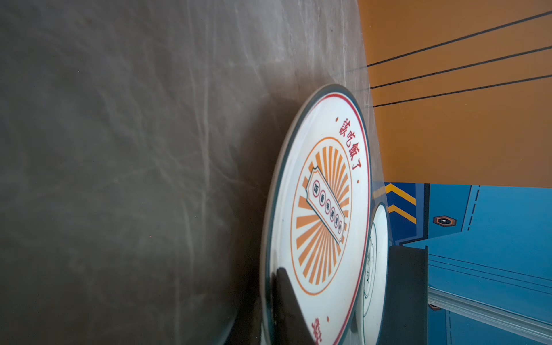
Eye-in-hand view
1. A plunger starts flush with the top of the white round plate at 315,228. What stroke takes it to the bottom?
1 cm
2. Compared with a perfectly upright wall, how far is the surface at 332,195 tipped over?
87°
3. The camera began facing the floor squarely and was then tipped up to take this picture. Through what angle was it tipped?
53°
